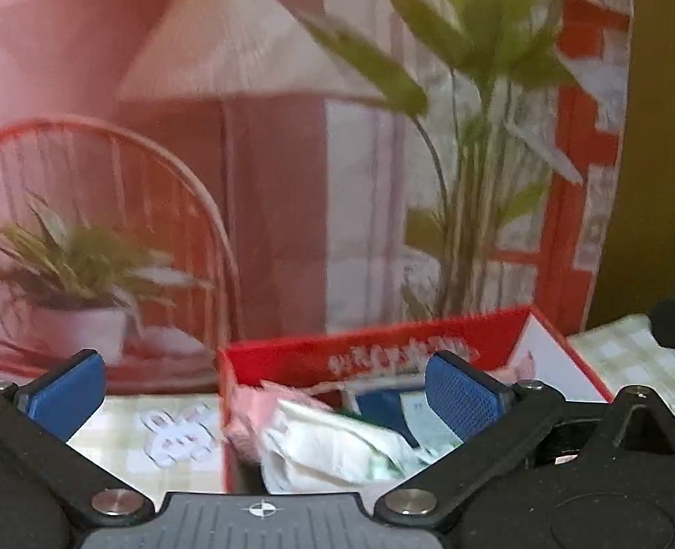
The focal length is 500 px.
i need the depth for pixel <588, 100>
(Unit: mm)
511 mm
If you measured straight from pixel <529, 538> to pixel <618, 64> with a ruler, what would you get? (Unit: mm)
608 mm
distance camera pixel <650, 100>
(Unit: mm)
533 mm
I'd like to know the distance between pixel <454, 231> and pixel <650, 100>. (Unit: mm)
334 mm
